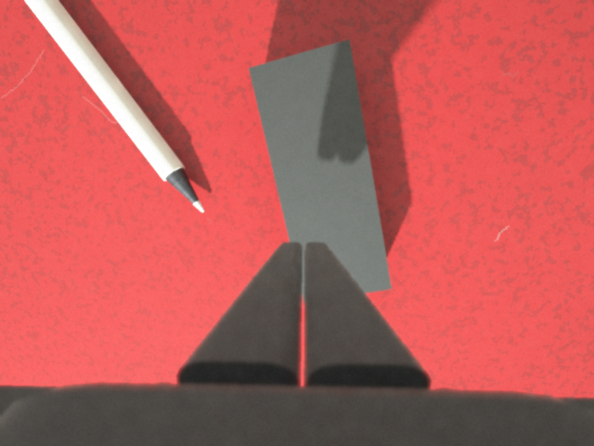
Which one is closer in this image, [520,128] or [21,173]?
[520,128]

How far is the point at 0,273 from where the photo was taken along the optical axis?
0.507ft

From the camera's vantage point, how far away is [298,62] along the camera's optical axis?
3.91 inches

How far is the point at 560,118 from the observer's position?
0.114m

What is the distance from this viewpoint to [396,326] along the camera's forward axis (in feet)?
0.457

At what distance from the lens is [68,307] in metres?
0.155

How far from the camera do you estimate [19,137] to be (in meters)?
0.137

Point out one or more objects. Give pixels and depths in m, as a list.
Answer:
- block (323, 158): 0.105 m
- pen (113, 95): 0.118 m

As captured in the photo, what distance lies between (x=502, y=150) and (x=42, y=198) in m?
0.218

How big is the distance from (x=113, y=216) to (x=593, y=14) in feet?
0.720

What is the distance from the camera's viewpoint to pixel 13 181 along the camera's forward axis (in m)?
0.142

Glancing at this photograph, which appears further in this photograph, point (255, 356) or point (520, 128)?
point (520, 128)

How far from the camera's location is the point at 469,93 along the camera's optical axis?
0.115m

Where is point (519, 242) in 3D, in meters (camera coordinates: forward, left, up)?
(0.125, -0.099, -0.009)

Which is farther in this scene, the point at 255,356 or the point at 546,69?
the point at 546,69

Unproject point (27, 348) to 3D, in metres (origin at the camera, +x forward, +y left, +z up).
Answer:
(0.164, 0.157, -0.073)

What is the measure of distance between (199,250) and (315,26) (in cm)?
11.3

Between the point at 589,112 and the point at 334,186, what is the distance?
0.107 m
